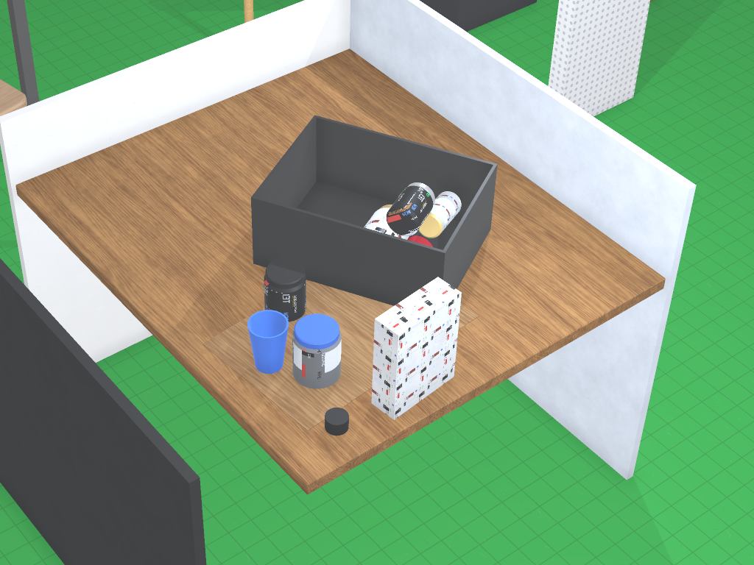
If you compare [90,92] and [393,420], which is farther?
[90,92]

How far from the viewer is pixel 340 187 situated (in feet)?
10.42

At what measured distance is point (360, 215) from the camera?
3.11m

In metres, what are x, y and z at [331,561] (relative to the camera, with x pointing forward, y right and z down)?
(3.198, -0.097, 0.599)

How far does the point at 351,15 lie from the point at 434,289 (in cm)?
110.9

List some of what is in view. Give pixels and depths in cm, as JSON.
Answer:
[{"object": "jar", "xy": [411, 209], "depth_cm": 283.5}]

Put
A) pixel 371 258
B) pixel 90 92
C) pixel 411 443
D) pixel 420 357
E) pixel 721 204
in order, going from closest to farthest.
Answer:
pixel 420 357
pixel 371 258
pixel 90 92
pixel 411 443
pixel 721 204

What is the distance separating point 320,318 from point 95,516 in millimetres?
588

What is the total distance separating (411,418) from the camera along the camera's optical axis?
2.69m

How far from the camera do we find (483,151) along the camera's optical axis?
3.29 meters

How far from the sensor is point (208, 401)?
3.54m

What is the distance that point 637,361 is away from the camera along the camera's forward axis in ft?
10.44

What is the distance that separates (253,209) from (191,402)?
796 mm

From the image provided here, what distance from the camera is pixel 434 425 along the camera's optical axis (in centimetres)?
350.2

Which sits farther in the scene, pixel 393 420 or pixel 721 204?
pixel 721 204

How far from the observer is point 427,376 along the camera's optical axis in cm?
269.3

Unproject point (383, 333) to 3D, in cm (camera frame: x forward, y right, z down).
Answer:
(257.5, 1.1, 8.8)

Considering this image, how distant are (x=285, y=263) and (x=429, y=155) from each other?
1.325ft
